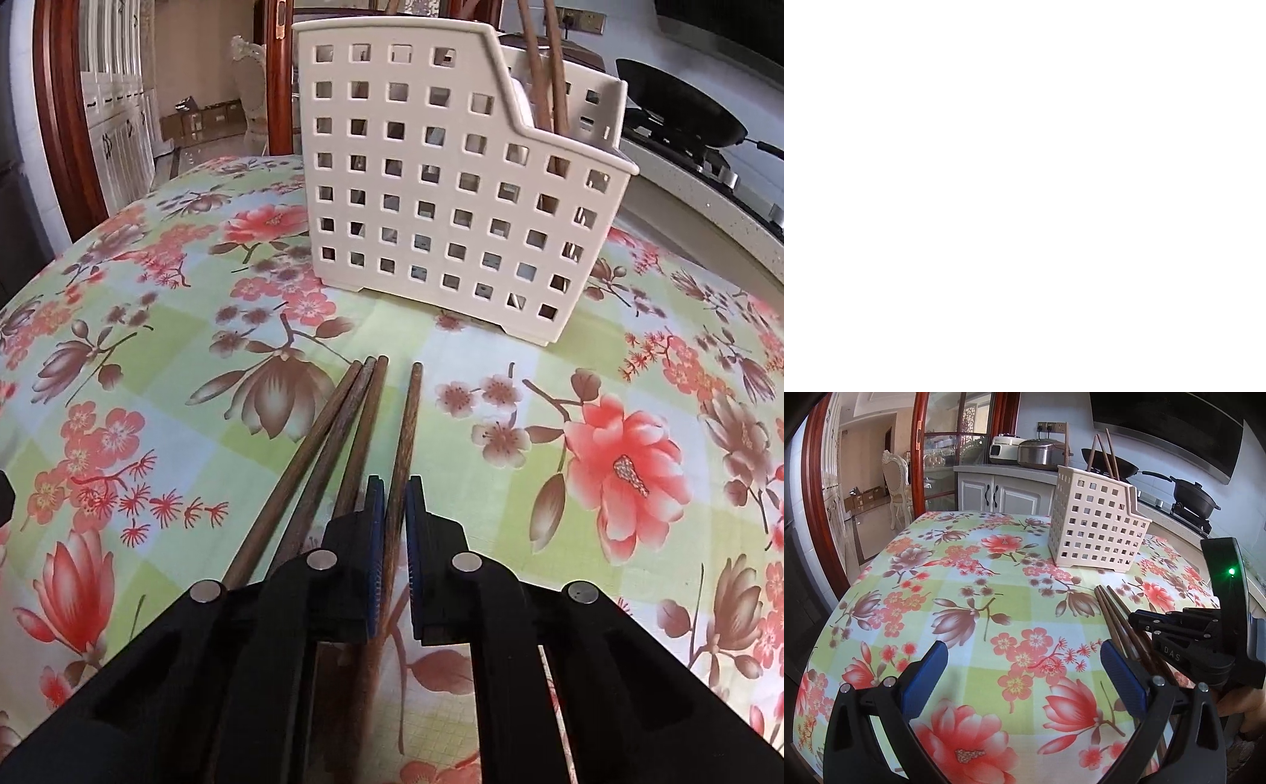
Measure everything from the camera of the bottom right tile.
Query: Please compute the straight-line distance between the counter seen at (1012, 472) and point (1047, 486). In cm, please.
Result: I get 20.1 cm.
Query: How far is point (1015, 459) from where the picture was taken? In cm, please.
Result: 105.6 cm.
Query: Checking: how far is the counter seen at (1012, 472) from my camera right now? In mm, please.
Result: Approximately 776 mm.
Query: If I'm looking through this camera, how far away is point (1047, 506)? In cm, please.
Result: Point (1047, 506) sits about 77.9 cm away.
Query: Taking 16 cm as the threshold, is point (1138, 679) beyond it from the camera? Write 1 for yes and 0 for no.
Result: 0
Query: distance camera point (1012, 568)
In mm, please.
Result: The depth is 271 mm.
